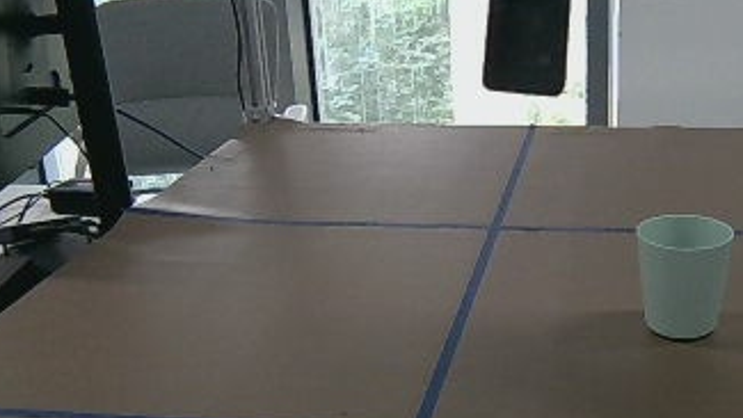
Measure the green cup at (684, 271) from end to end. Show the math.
Actual size ≈ 10.4 cm
Opposite edges: (684, 215), (684, 339)
Apparent size = 339 - 215 = 124 px
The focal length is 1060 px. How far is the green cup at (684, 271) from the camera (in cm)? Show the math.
Depth = focal length · actual size / apparent size = 1060 · 10.4 / 124 = 88.9 cm
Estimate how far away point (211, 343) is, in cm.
85.4
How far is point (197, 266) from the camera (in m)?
1.006
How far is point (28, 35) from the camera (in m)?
1.215
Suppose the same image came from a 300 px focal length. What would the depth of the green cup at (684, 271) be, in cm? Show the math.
Depth = focal length · actual size / apparent size = 300 · 10.4 / 124 = 25.2 cm
